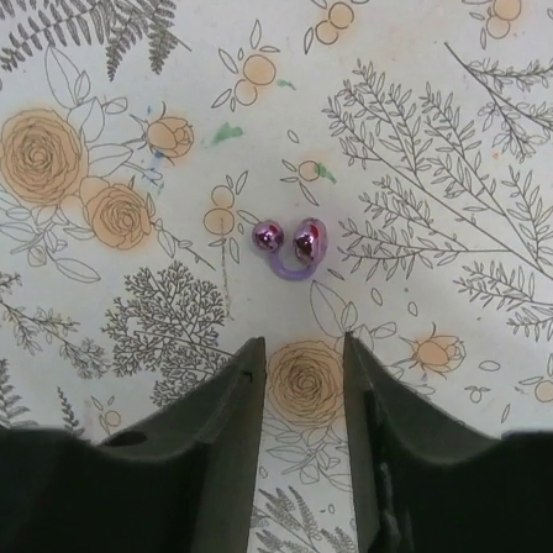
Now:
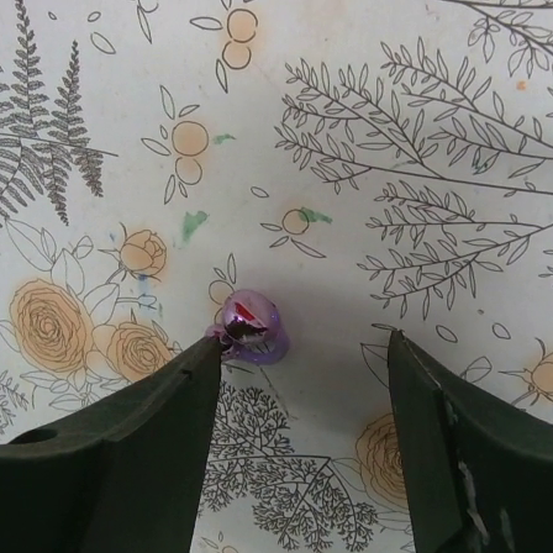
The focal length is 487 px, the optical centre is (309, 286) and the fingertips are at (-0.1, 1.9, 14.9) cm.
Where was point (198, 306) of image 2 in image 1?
[196, 199]
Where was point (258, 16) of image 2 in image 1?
[355, 17]
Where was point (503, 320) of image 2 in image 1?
[417, 301]
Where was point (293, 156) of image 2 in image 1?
[331, 123]
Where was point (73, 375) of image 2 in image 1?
[39, 209]
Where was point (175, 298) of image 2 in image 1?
[180, 184]
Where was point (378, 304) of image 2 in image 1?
[339, 256]
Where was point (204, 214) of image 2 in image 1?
[240, 131]
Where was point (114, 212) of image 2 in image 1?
[162, 92]
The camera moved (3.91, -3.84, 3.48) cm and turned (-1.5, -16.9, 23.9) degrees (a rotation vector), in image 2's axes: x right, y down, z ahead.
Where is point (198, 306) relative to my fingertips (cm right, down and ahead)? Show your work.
Match in image 1: (196, 199)
Lens distortion: small
Without the rotation = (196, 199) rotated by (1.5, 16.9, -23.9) degrees = (310, 212)
Shift in x = 310 − 198 = 112 px
Pixels from centre = 310 − 309 = 1 px
Depth = (focal length × move right − pixels from centre × move ahead) ÷ shift = (487 × 3.91 − 1 × 3.48) ÷ 112 = (1904.17 − 3.48) ÷ 112 = 1900.69 ÷ 112 = 17.0 cm
Right of the camera = (x − centre x) × depth ÷ focal length = (198 − 309) × 17.0 ÷ 487 = -3.9 cm
Down from the camera = (y − centre y) × depth ÷ focal length = (306 − 286) × 17.0 ÷ 487 = 0.7 cm
Offset = (right, down, depth) − fingertips = (-3.9, 0.7, 17.0) − (-0.1, 1.9, 14.9) = (-3.8, -1.2, 2.1) cm
Would the fingertips close on that exact spot? no
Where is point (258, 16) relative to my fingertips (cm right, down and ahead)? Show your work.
Match in image 1: (355, 17)
Lens distortion: small
Without the rotation = (355, 17) rotated by (1.5, 16.9, -23.9) degrees = (379, -36)
Shift in x = 379 − 258 = 121 px
Pixels from centre = 379 − 309 = 70 px
Depth = (focal length × move right − pixels from centre × move ahead) ÷ shift = (487 × 3.91 − 70 × 3.48) ÷ 121 = (1904.17 − 243.6) ÷ 121 = 1660.57 ÷ 121 = 13.7 cm
Right of the camera = (x − centre x) × depth ÷ focal length = (258 − 309) × 13.7 ÷ 487 = -1.4 cm
Down from the camera = (y − centre y) × depth ÷ focal length = (16 − 286) × 13.7 ÷ 487 = -7.6 cm
Offset = (right, down, depth) − fingertips = (-1.4, -7.6, 13.7) − (-0.1, 1.9, 14.9) = (-1.3, -9.5, -1.2) cm
Would the fingertips close on that exact spot? no
